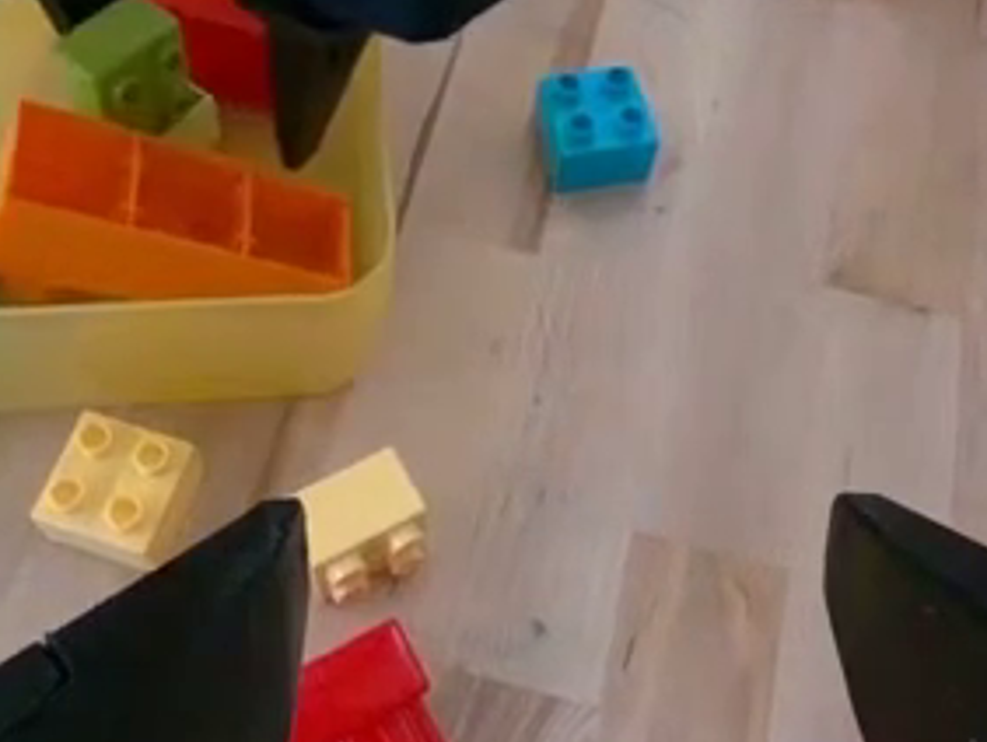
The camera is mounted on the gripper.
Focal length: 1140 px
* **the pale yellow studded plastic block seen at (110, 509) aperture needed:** 1.4 inches
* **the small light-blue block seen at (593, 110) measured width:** 1.4 inches
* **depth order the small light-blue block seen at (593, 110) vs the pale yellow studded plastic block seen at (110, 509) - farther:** The small light-blue block
